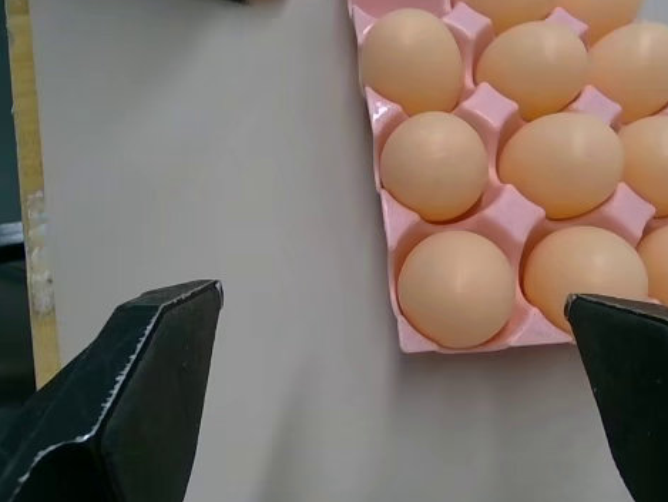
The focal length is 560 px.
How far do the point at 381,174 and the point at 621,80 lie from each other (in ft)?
0.364

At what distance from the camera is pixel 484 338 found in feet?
0.576

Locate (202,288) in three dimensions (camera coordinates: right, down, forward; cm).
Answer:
(-2.1, 0.6, 9.3)

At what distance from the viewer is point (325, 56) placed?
10.55 inches

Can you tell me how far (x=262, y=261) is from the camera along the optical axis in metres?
0.216

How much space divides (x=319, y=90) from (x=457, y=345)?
13.9 cm

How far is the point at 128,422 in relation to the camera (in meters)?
0.062

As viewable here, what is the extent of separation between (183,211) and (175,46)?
0.088 m

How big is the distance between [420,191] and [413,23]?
0.226 feet

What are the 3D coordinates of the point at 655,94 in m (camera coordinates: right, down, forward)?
(0.131, -0.063, 0.224)

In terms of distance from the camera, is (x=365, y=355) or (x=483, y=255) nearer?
(x=483, y=255)

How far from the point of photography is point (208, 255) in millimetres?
216

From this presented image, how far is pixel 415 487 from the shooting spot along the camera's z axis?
0.596ft

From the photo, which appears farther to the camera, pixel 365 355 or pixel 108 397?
pixel 365 355

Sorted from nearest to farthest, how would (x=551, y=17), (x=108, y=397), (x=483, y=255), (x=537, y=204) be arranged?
(x=108, y=397)
(x=483, y=255)
(x=537, y=204)
(x=551, y=17)

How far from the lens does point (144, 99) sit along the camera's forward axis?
0.247 metres

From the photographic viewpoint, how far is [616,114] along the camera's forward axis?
0.720ft

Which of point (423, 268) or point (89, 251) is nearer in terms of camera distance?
point (423, 268)

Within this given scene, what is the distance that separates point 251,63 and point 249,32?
0.065 ft

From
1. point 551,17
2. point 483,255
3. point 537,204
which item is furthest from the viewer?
point 551,17

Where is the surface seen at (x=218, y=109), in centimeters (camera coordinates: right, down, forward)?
(-5.0, -6.1, 24.8)

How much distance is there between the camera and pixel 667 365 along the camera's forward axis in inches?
2.82
